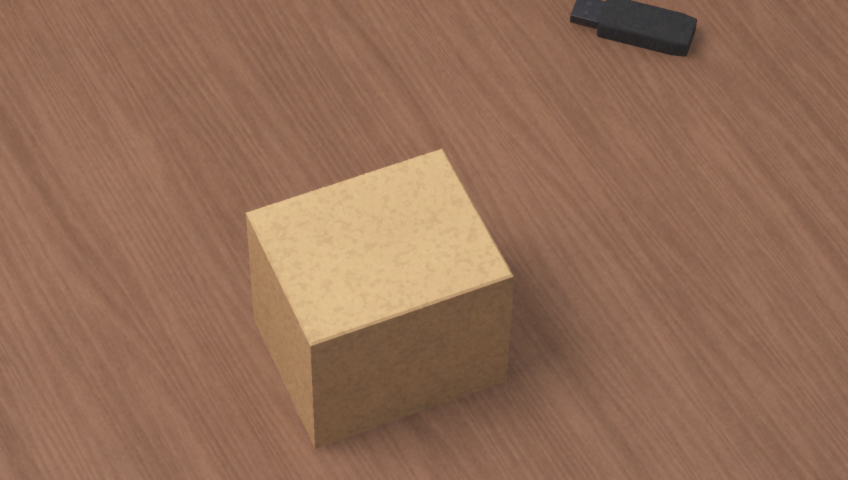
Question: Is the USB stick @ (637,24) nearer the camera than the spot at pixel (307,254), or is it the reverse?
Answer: the spot at pixel (307,254)

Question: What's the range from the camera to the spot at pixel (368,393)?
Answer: 33.9 in

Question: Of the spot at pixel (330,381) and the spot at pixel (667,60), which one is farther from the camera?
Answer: the spot at pixel (667,60)

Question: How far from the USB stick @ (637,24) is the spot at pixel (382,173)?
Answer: 6.6 in

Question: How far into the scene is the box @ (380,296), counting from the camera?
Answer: 32.9 in

